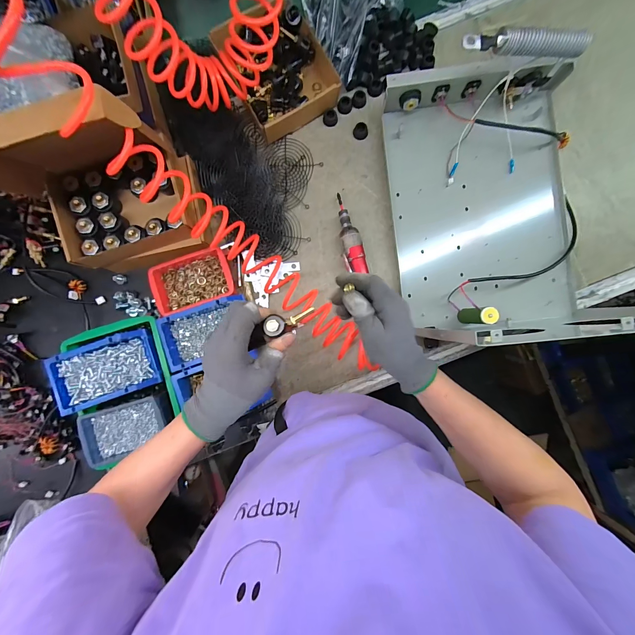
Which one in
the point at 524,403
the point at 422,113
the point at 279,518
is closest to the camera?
the point at 279,518

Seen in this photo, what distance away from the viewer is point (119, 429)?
53.7 cm

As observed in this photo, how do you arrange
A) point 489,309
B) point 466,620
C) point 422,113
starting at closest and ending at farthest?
point 466,620, point 489,309, point 422,113

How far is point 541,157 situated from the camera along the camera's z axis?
575 mm

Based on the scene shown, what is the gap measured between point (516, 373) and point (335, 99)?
1.048 meters

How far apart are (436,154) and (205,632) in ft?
2.340

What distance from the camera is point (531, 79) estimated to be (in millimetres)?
538

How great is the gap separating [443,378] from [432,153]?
0.470m

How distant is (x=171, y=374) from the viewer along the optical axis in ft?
1.762

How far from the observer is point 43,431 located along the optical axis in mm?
567

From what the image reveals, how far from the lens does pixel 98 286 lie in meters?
0.612

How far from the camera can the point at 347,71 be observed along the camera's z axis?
0.589m

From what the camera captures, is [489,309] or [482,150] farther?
[482,150]

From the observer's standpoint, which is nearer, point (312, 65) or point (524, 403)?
point (312, 65)

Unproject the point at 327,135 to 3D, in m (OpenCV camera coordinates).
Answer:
(0.020, -0.379, 0.619)

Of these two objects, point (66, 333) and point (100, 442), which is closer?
point (100, 442)

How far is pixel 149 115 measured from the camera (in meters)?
0.529

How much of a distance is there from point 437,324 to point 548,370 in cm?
63.0

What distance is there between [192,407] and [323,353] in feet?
1.083

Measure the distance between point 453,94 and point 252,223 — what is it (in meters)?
0.456

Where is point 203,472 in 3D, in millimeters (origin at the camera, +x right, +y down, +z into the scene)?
(-358, 486, 934)

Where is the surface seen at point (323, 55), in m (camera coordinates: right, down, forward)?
(0.012, -0.522, 0.593)

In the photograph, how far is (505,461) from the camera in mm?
313
